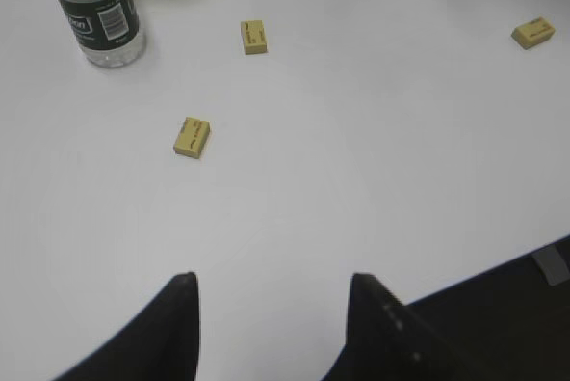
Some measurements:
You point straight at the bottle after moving 13.7 cm to the left and 6.2 cm up.
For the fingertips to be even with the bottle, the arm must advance 30.8 cm.
